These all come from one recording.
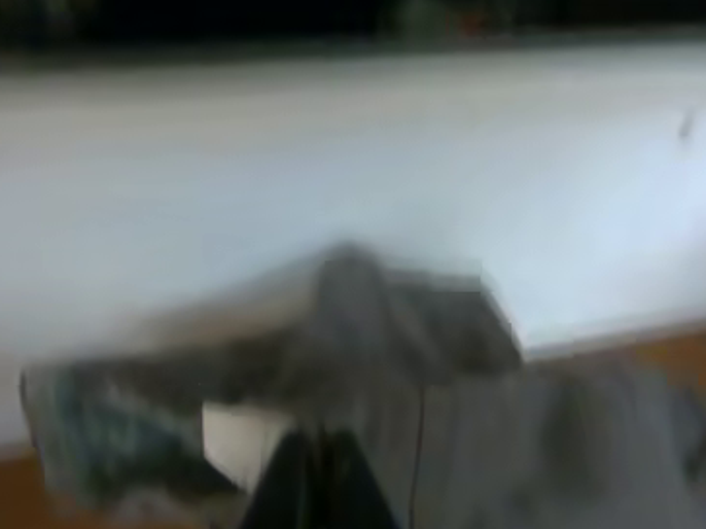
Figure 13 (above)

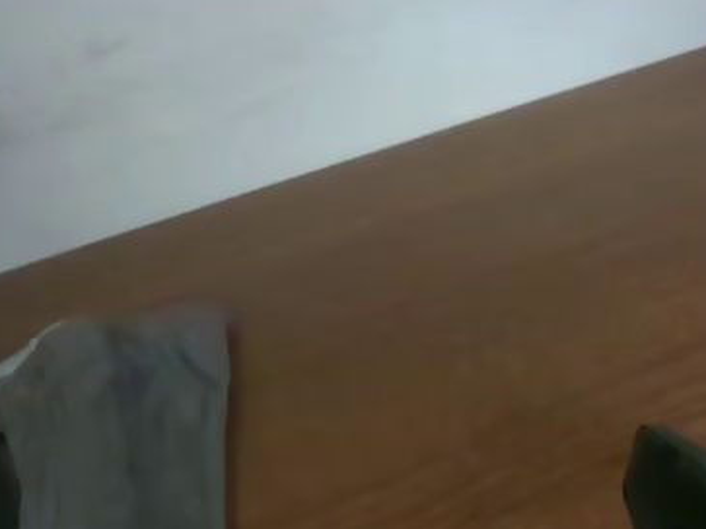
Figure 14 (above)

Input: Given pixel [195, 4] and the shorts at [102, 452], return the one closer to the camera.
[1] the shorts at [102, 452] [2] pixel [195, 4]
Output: 1
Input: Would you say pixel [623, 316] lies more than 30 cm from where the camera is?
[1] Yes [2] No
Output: 1
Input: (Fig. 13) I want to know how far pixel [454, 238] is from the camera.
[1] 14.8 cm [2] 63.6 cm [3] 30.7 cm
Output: 2
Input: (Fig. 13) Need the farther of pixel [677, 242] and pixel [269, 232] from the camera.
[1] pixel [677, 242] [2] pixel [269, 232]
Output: 1
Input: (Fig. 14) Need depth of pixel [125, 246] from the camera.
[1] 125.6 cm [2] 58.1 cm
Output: 2
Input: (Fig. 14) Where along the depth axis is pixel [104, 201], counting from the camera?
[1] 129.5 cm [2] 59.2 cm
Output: 2
